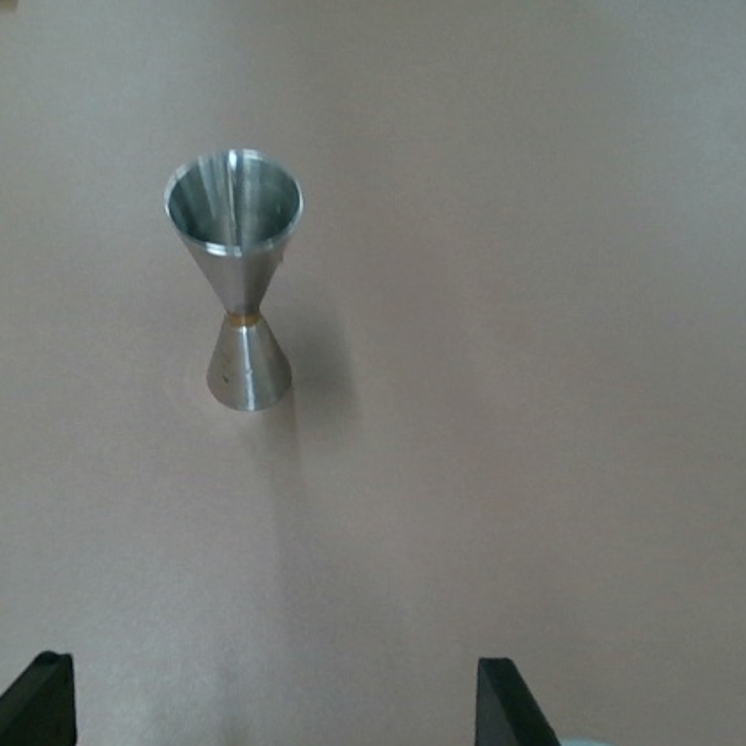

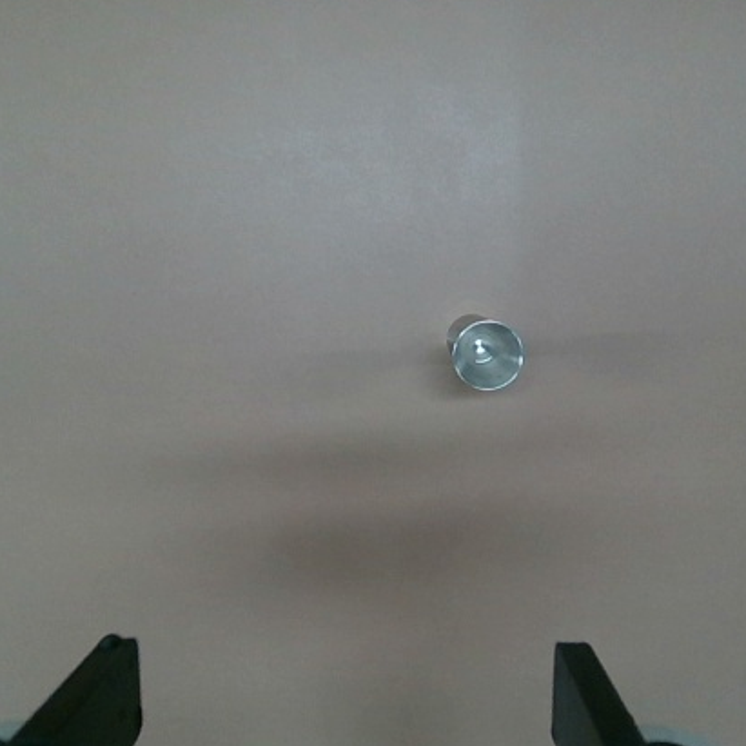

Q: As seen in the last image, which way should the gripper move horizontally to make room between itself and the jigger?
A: left
